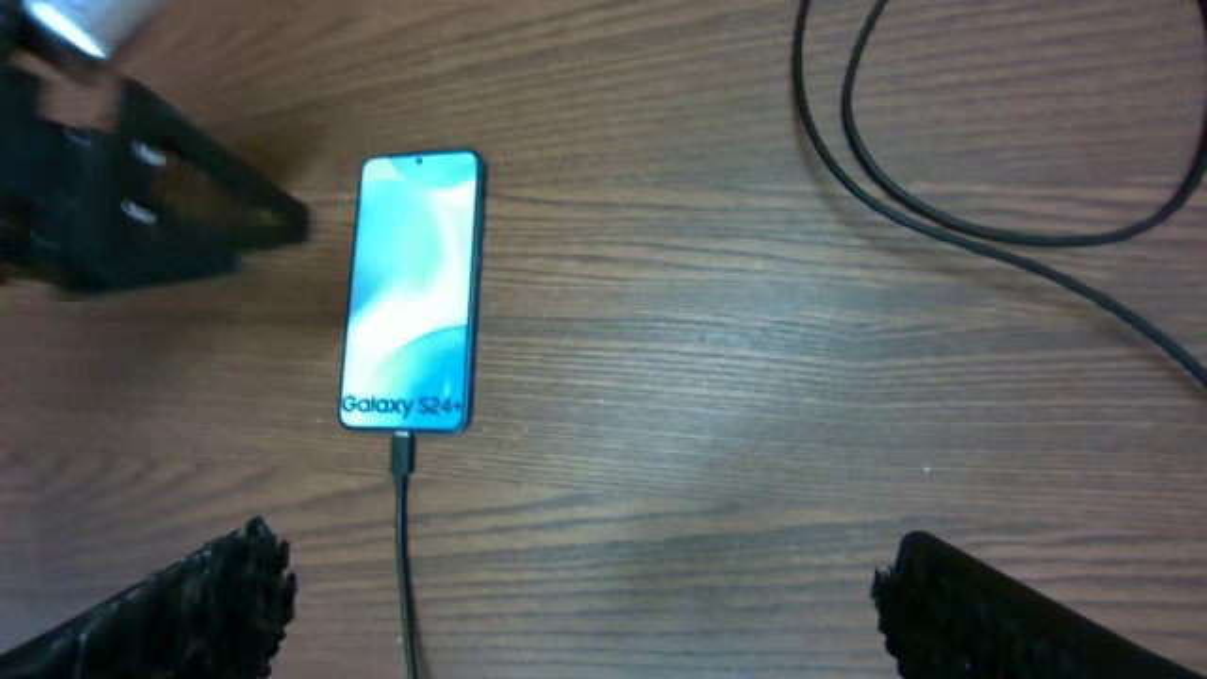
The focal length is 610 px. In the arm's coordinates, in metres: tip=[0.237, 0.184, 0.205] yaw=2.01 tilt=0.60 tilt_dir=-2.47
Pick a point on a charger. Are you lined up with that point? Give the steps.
Charger: pixel (402, 547)
Where the gripper would land if lowered vertically: (667, 473)
Error right in the picture: about -0.139 m
Error up in the picture: about -0.041 m
Picture right, in the arm's axes = (cos(yaw), sin(yaw)) = (cos(2.01), sin(2.01)) = (-0.425, 0.905)
Picture up, in the arm's axes = (-sin(yaw), cos(yaw)) = (-0.905, -0.425)
Move = error right * picture right + error up * picture up = -0.139 * (-0.425, 0.905) + (-0.041) * (-0.905, -0.425) = (0.096, -0.108) m
Goal = tip + move = (0.237, 0.184) + (0.096, -0.108) = (0.333, 0.076) m
Distance to move = sqrt(0.096^2 + (-0.108)^2) = 0.144 m
Lined up (within 0.02 m)? 0.144 >= 0.02, so no
